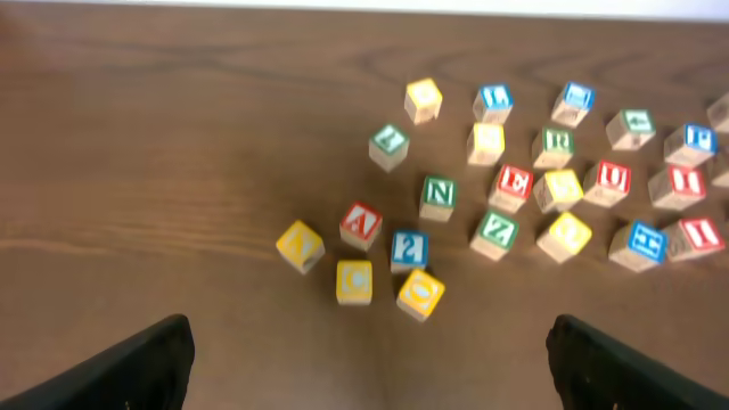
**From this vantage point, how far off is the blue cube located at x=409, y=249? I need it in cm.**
32.2 cm

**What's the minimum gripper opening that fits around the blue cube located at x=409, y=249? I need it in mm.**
31 mm

